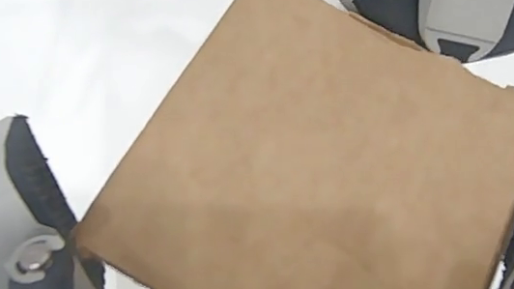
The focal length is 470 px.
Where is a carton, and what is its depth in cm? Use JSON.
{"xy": [324, 193], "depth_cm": 10.1}
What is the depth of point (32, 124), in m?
0.18
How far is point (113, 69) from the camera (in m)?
0.20
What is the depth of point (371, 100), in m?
0.11
